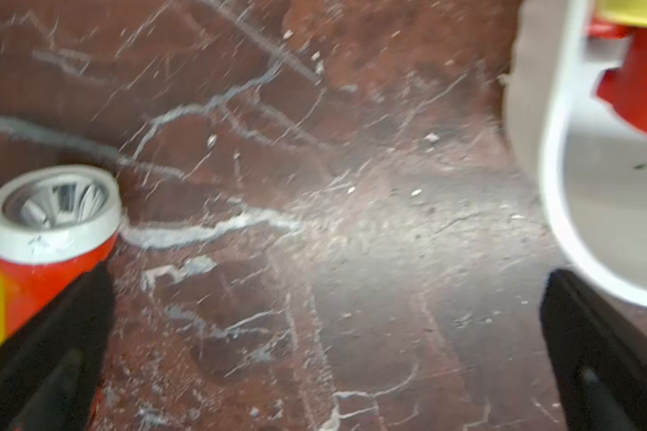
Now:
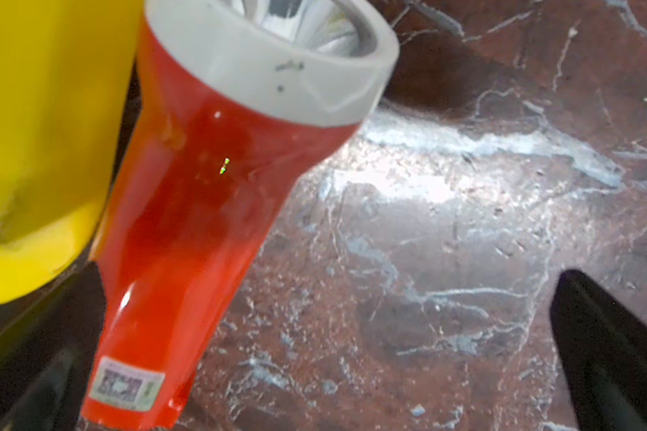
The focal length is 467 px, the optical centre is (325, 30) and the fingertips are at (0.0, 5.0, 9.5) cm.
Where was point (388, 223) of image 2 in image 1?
[186, 292]
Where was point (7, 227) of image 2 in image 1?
out of view
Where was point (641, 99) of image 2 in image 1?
[289, 177]
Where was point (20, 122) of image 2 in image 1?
out of view
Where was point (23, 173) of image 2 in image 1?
out of view
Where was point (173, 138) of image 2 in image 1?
[19, 290]
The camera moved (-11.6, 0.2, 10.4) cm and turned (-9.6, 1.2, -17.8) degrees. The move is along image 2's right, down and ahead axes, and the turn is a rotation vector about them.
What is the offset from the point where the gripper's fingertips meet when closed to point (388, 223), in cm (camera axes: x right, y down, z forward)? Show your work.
In image 1: (186, 292)
Lens distortion: small
Without the rotation = (186, 292) rotated by (9.6, -1.2, 17.8) degrees = (127, 148)
Shift in x = 127 − 388 = -261 px
Pixels from centre = 127 − 325 = -198 px
Depth = (focal length × move right − pixels from centre × move ahead) ÷ shift = (467 × (-11.6) − (-198) × 10.4) ÷ (-261) = (-5417.2 − (-2059.2)) ÷ (-261) = -3358 ÷ (-261) = 12.9 cm
Right of the camera ≈ 1.8 cm
Down from the camera ≈ 5.0 cm
Offset = (right, down, depth) − fingertips = (1.8, 5.0, 12.9) − (0.0, 5.0, 9.5) = (1.8, 0.0, 3.4) cm
Would the fingertips close on that exact spot? no
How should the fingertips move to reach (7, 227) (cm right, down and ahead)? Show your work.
In image 1: out of view, so can't triangulate
Estimated depth ≈ 10.4 cm
Right of the camera ≈ -7.1 cm
Down from the camera ≈ 4.1 cm
Offset = (right, down, depth) − fingertips = (-7.1, 4.1, 10.4) − (0.0, 5.0, 9.5) = (-7.1, -0.9, 0.9) cm
Would the fingertips close on that exact spot? no
